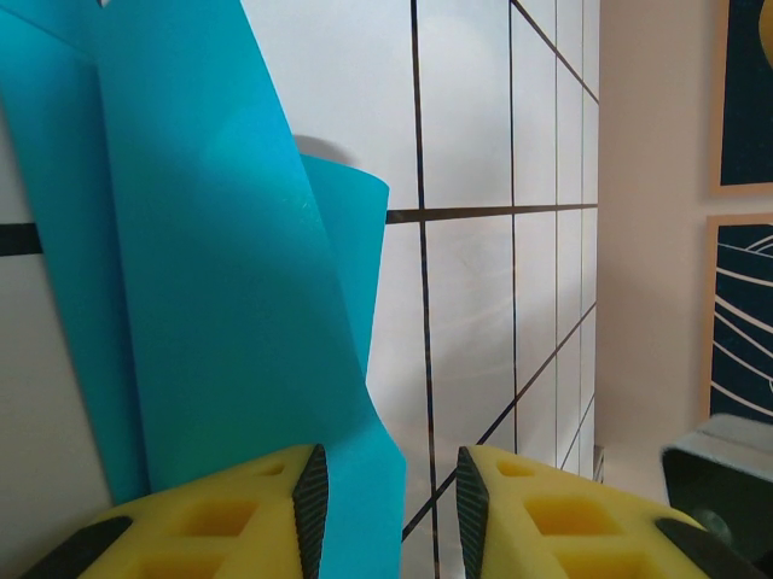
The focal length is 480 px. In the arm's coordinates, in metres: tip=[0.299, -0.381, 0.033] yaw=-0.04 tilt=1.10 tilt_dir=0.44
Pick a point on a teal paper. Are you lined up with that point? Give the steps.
Teal paper: at (50, 89)
Going straight down, the gripper lands at: (326, 451)
Offset right in the image ≈ -0.048 m
Offset up in the image ≈ 0.061 m
Image right, in the arm's axes = (cos(yaw), sin(yaw)) = (cos(-0.04), sin(-0.04)) = (0.999, -0.040)
Image up, in the arm's axes = (-sin(yaw), cos(yaw)) = (0.040, 0.999)
Move = offset right * image right + offset up * image up = -0.048 * (0.999, -0.040) + 0.061 * (0.040, 0.999) = (-0.046, 0.063) m
Target = tip + move = (0.299, -0.381) + (-0.046, 0.063) = (0.253, -0.318) m
Distance to move = sqrt((-0.046)^2 + 0.063^2) = 0.078 m
Lined up (within 0.02 m)? 0.078 >= 0.02, so no
